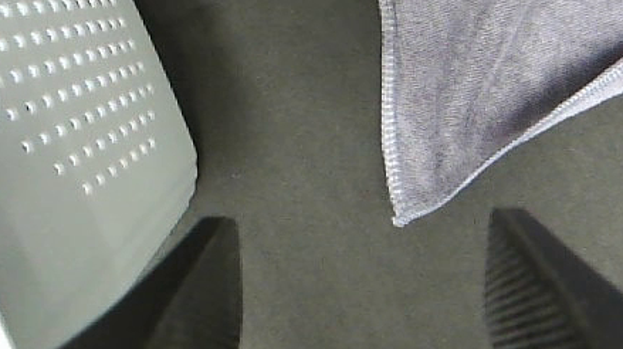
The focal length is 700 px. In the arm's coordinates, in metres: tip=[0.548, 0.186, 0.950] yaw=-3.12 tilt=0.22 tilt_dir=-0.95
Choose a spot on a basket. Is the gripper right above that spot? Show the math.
Basket: pixel (61, 56)
Going straight down, the gripper lands at: (404, 62)
Gap right in the picture ≈ -0.115 m
Gap up in the picture ≈ 0.014 m
Picture right, in the arm's axes = (cos(yaw), sin(yaw)) = (cos(-3.12), sin(-3.12)) = (-1.000, -0.022)
Picture up, in the arm's axes = (-sin(yaw), cos(yaw)) = (0.022, -1.000)
Move = gap right × picture right + gap up × picture up = -0.115 × (-1.000, -0.022) + 0.014 × (0.022, -1.000) = (0.115, -0.011) m
Target = tip + move = (0.548, 0.186) + (0.115, -0.011) = (0.663, 0.175) m
Distance to move = √(0.115² + (-0.011)²) = 0.116 m
Lined up (within 0.02 m)? 0.116 ≥ 0.02, so no
